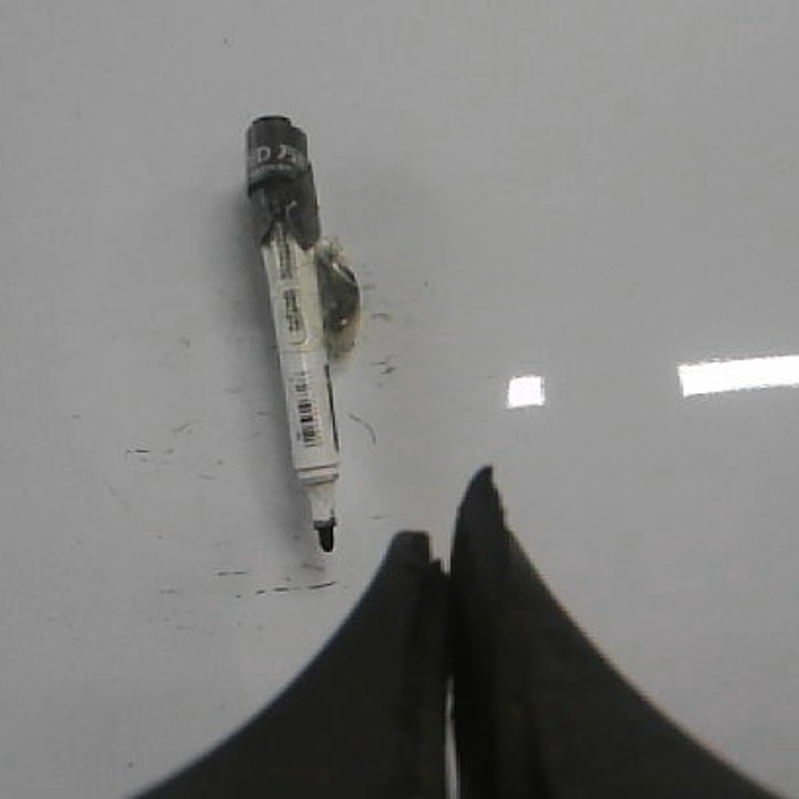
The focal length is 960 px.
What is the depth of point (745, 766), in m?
0.317
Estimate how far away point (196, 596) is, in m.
0.321
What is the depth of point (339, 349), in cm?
32.1
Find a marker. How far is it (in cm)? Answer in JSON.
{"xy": [281, 173], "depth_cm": 30.2}
